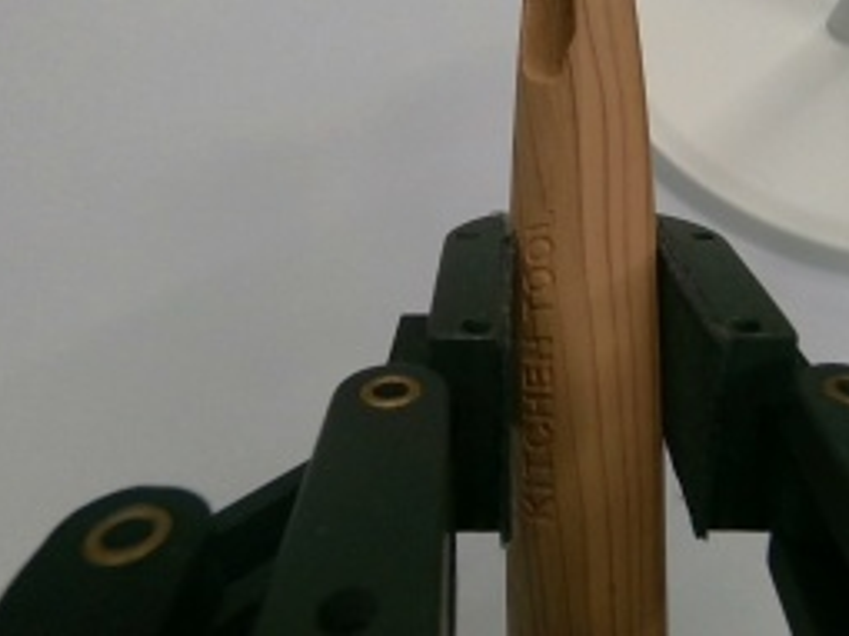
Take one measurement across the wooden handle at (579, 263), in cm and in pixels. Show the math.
Real span ≈ 1.7 cm
Endpoints: (517, 263), (654, 263)
Span in the image = 654 - 517 = 137 px
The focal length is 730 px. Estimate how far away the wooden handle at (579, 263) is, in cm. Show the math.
Distance = focal length * real span / span in the image = 730 * 1.7 / 137 = 9.1 cm
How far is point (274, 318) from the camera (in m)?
0.220
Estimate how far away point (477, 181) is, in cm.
24.8
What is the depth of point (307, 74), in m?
0.271
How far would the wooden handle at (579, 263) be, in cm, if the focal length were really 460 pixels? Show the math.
Distance = focal length * real span / span in the image = 460 * 1.7 / 137 = 5.7 cm
